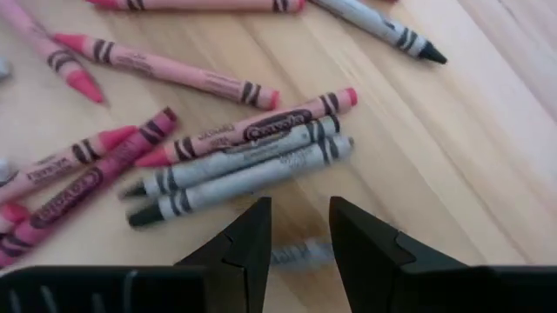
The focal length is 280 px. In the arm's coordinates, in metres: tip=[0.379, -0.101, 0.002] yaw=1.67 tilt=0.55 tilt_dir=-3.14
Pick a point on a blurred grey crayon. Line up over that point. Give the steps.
Blurred grey crayon: at (299, 255)
Going straight down, the gripper lands at: (304, 206)
Error right in the picture ~ -0.003 m
Error up in the picture ~ -0.019 m
Picture right, in the arm's axes = (cos(yaw), sin(yaw)) = (cos(1.67), sin(1.67)) = (-0.099, 0.995)
Picture up, in the arm's axes = (-sin(yaw), cos(yaw)) = (-0.995, -0.099)
Move = error right * picture right + error up * picture up = -0.003 * (-0.099, 0.995) + (-0.019) * (-0.995, -0.099) = (0.019, -0.001) m
Goal = tip + move = (0.379, -0.101) + (0.019, -0.001) = (0.398, -0.102) m
Distance to move = sqrt(0.019**2 + (-0.001)**2) = 0.019 m
Already lined up (within 0.02 m)? 0.019 < 0.02, so yes
